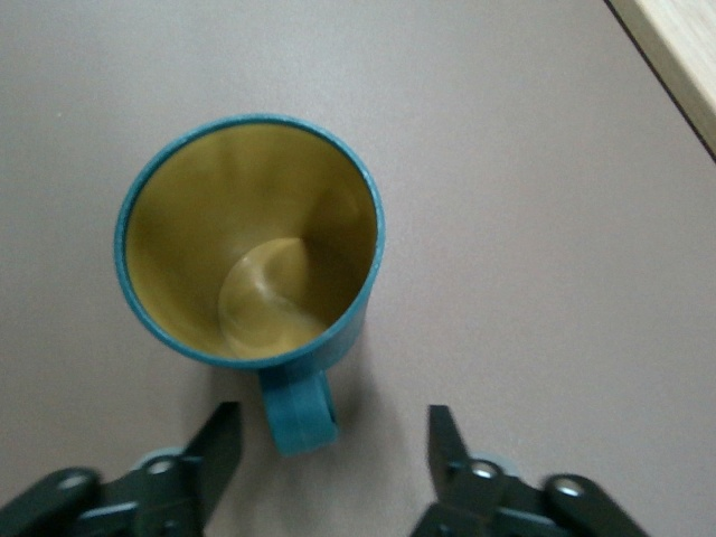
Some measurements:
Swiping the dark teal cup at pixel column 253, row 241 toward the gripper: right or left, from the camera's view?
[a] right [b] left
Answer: a
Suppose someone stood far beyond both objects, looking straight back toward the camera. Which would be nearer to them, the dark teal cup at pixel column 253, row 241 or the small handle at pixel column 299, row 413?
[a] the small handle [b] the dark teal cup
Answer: b
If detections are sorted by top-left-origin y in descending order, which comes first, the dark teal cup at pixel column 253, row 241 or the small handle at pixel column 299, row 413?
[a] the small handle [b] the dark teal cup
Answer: a
